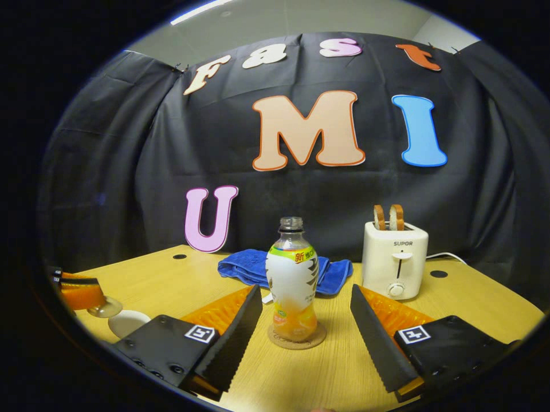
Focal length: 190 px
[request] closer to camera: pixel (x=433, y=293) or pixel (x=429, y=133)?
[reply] pixel (x=433, y=293)
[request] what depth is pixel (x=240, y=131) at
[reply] 26 inches
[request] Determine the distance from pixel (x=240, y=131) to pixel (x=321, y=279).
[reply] 25 inches
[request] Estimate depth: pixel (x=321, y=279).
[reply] 16 inches
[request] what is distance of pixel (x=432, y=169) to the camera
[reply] 15 inches
